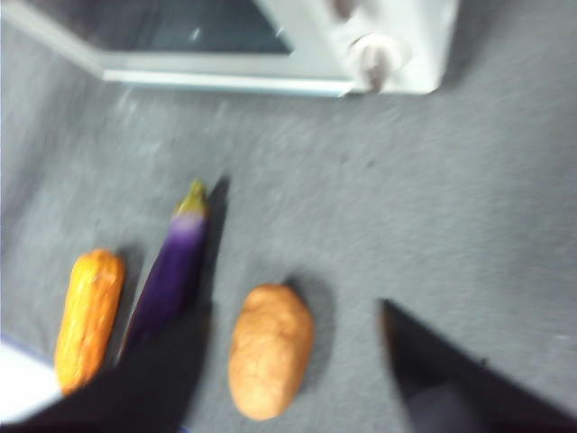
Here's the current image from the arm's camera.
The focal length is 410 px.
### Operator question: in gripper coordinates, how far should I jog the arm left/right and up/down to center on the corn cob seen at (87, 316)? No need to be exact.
left 7 in and down 6 in

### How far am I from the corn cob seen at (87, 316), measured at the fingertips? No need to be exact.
around 12 in

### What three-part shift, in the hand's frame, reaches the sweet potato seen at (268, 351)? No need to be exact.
left 1 in, down 4 in and forward 5 in

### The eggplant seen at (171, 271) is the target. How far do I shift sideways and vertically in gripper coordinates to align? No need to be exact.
left 4 in and down 4 in

